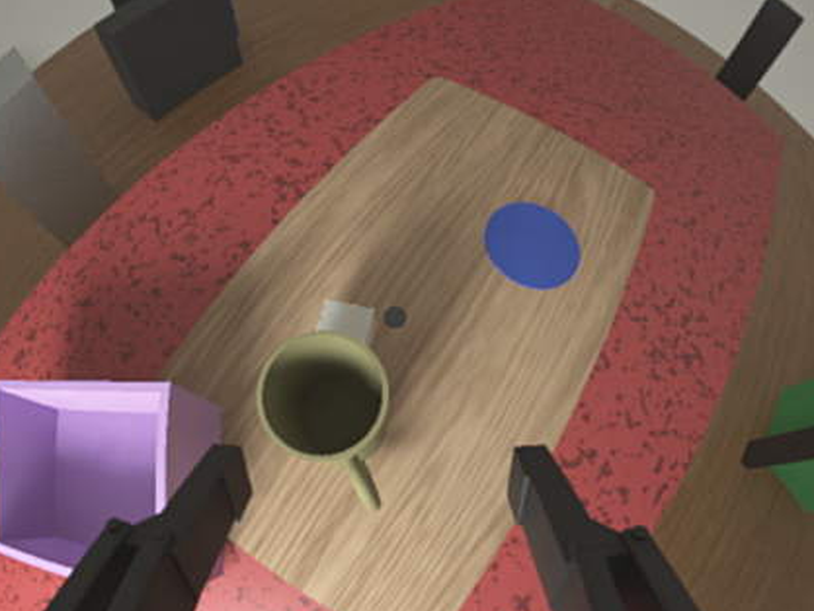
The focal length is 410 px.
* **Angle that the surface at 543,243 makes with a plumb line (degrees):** 90°
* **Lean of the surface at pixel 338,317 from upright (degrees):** 90°
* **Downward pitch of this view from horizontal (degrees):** 66°
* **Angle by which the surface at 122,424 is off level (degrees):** 0°
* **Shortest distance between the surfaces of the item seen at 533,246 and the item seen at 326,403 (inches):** 6.4 inches
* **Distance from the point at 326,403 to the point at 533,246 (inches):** 9.7 inches
